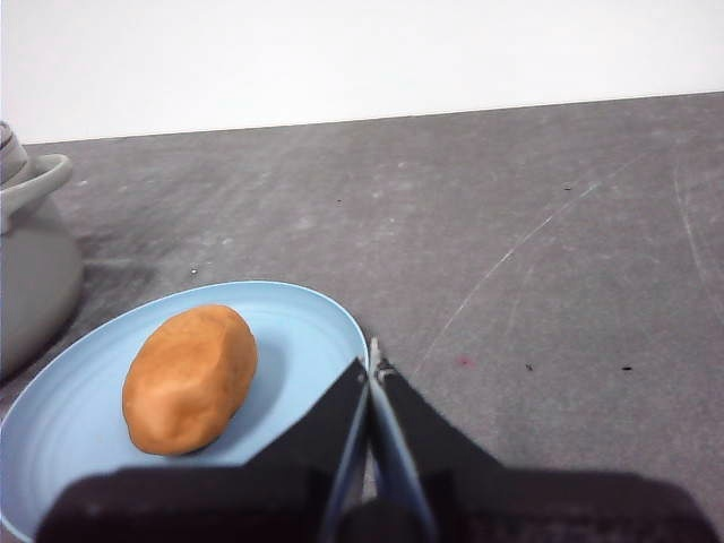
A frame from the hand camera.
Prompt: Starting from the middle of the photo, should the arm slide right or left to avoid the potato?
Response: right

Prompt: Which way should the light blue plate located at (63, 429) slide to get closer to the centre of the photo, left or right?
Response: right

